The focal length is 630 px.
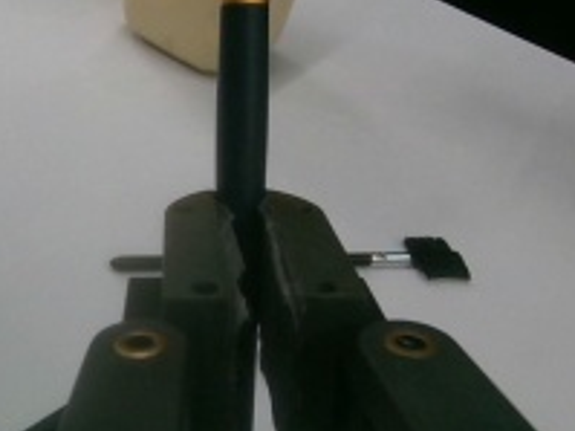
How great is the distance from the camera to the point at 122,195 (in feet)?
0.87

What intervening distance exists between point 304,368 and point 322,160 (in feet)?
0.87

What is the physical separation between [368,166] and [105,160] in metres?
0.14

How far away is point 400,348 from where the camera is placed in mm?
71

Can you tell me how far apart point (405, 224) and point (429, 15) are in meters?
0.28

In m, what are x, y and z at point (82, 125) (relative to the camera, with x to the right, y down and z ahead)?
(-0.098, -0.043, 0.289)

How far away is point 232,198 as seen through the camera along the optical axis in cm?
8.8

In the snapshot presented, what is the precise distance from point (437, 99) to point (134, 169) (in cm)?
22.7

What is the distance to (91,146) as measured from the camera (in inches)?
11.05

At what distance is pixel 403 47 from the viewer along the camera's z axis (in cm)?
47.3

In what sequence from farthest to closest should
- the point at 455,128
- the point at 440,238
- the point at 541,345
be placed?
the point at 455,128 → the point at 440,238 → the point at 541,345

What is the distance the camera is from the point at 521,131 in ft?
1.41

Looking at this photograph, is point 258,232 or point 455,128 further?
point 455,128

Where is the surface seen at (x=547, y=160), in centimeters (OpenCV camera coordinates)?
(15.5, -3.4, 41.1)

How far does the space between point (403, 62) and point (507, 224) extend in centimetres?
15.8

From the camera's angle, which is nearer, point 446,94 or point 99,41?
point 99,41

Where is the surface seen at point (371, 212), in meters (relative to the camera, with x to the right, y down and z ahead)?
(0.039, -0.002, 0.314)

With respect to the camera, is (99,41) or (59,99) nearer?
(59,99)

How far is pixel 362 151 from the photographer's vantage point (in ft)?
1.16

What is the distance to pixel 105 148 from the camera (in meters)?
0.28

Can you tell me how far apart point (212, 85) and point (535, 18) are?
1.872 feet

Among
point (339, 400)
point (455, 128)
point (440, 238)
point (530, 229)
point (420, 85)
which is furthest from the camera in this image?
point (420, 85)

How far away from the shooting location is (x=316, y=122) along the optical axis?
0.36 meters
